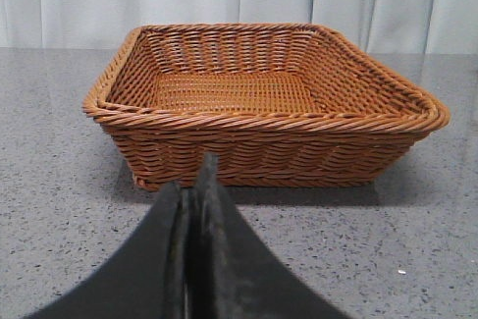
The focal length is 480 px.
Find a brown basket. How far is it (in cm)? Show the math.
Pixel: (265, 117)
Edges: (83, 109), (439, 100)
Apparent size = sqrt((439 - 83)**2 + (109 - 100)**2) = 356 px
Real size ~ 23.8 cm
Distance = focal length * real size / apparent size = 480 * 23.8 / 356 = 32.1 cm
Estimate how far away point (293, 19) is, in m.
0.773
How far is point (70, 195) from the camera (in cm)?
33.6
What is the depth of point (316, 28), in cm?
58.9
